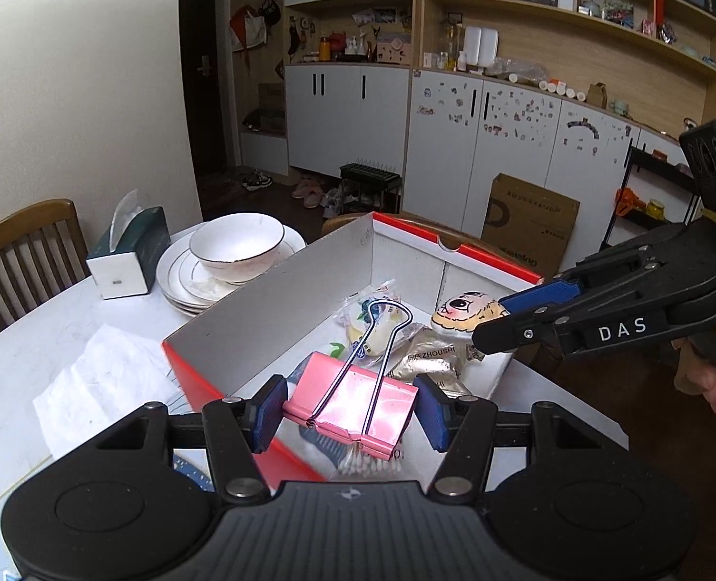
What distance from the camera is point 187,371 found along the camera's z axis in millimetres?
221

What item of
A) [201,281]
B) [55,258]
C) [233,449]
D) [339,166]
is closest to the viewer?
[233,449]

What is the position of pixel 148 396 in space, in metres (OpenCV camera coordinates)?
(-0.220, 0.111, 0.316)

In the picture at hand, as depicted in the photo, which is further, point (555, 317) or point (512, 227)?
point (512, 227)

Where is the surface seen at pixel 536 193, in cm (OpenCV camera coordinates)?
(85.4, -46.5, 151.0)

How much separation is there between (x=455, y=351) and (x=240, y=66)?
120.31 inches

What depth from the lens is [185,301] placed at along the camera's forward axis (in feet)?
1.193

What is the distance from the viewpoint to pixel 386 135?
6.472ft

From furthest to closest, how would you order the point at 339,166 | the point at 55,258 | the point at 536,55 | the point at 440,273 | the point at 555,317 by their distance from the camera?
the point at 339,166
the point at 536,55
the point at 55,258
the point at 440,273
the point at 555,317

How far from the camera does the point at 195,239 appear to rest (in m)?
0.397

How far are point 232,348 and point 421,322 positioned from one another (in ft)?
0.654

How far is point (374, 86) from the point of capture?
1.851 m

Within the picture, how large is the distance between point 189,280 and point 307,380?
0.337 meters

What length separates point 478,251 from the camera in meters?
0.355

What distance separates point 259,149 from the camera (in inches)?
107.57

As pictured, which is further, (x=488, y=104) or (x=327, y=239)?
(x=488, y=104)

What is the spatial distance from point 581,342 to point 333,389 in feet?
0.348

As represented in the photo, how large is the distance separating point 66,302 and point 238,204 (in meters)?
2.156

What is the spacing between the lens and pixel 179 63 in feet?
3.094

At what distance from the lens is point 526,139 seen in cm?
149.9

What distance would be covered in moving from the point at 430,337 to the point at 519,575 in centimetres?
31.9

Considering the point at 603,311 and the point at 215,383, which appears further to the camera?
the point at 215,383

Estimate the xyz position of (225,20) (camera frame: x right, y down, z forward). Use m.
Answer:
(-1.062, -2.217, 2.136)
